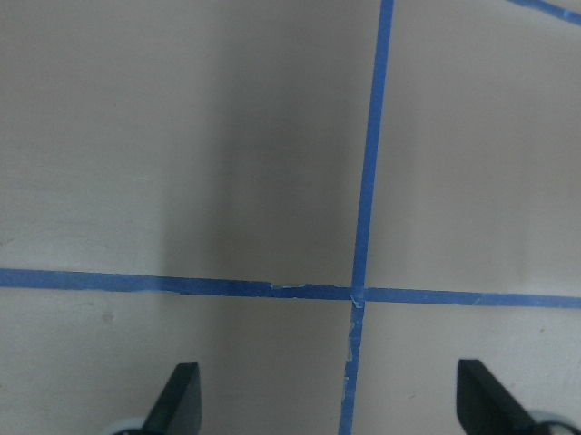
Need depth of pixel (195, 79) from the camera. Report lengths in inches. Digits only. 10.0
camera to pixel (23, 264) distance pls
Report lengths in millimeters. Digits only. 227
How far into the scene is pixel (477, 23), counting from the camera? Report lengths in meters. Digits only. 0.320
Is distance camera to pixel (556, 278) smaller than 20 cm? no
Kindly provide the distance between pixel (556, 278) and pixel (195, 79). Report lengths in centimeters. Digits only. 32.4
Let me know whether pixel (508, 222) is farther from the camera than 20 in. no
